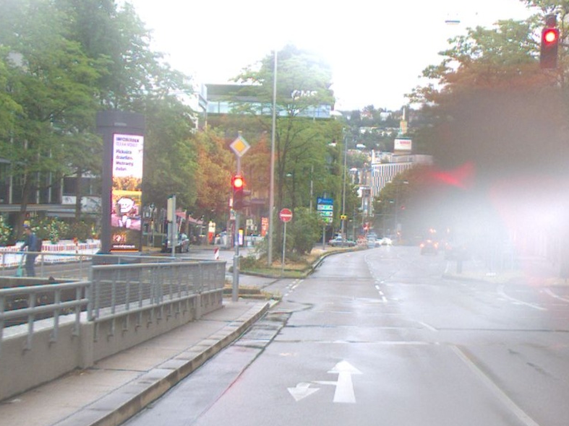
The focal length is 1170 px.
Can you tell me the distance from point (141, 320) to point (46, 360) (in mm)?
5307

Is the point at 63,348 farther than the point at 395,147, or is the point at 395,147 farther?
the point at 395,147

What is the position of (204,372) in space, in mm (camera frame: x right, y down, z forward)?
(-1032, 1985, 15240)

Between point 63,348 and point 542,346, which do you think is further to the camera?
point 542,346

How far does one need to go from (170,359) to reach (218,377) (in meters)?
0.87

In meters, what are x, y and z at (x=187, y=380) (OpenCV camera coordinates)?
(-1.16, 1.93, 14.12)

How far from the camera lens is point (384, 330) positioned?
22.8 meters

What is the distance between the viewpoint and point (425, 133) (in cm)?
6423

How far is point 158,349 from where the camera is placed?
16.4 metres

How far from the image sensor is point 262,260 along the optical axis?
2383 inches

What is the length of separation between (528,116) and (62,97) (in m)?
32.3

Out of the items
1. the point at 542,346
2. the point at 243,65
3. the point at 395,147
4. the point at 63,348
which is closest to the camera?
the point at 63,348

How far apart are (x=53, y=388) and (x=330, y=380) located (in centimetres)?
385

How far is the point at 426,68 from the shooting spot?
206ft

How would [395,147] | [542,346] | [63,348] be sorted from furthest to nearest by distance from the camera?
[395,147]
[542,346]
[63,348]

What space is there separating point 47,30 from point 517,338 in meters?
44.7

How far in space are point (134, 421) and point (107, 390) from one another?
3.18 feet

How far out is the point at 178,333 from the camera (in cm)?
1939

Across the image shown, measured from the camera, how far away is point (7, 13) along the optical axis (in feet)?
200

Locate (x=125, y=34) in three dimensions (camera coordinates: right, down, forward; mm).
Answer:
(-10799, -11638, 81826)

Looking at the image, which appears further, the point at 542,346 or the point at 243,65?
the point at 243,65

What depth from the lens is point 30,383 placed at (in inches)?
450

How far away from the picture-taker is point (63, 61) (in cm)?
7202
